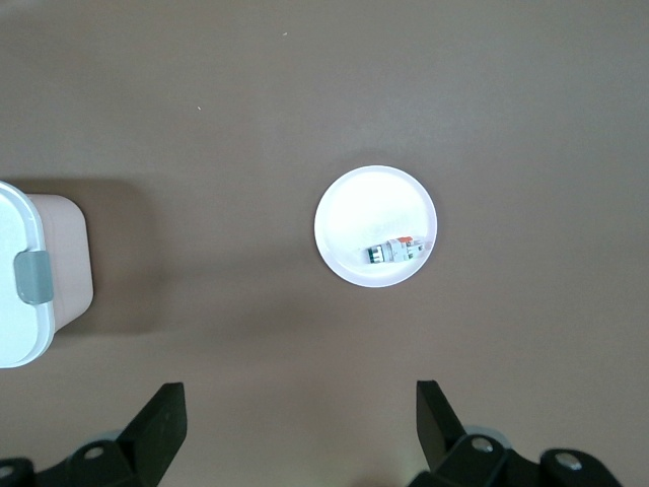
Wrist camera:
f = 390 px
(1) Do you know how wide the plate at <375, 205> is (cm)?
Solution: about 18.5 centimeters
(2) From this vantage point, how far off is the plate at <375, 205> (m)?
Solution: about 0.602 meters
